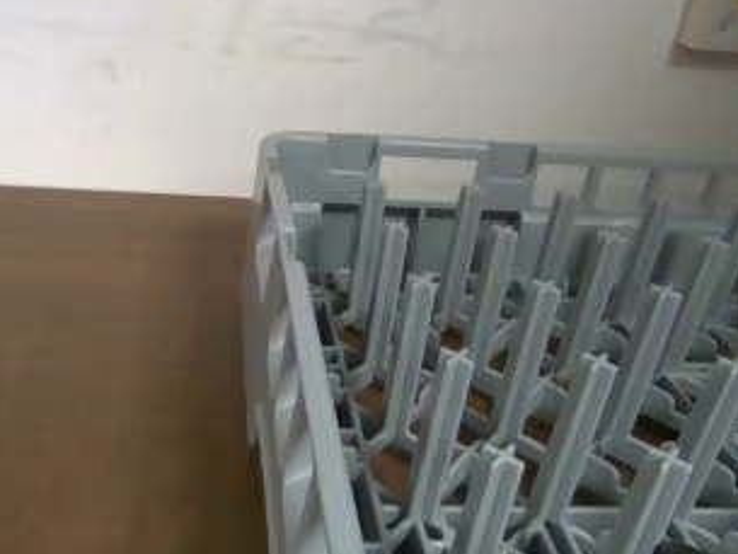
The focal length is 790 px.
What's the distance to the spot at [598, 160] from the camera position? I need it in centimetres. 46.5 cm.
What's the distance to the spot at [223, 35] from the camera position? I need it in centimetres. 55.5 cm.
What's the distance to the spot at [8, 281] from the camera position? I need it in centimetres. 46.3 cm.
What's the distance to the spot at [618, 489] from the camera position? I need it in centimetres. 34.6 cm.
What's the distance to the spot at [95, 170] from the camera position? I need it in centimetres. 58.6 cm.
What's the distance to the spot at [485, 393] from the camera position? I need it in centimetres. 41.6 cm.
